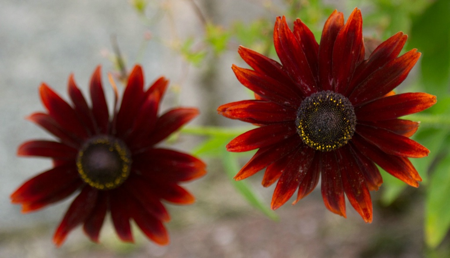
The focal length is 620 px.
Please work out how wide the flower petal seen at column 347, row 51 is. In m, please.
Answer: 0.008m
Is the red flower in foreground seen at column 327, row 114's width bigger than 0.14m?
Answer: No
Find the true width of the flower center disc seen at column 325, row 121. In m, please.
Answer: 0.020m
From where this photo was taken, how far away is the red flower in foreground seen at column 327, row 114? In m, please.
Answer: 0.201m
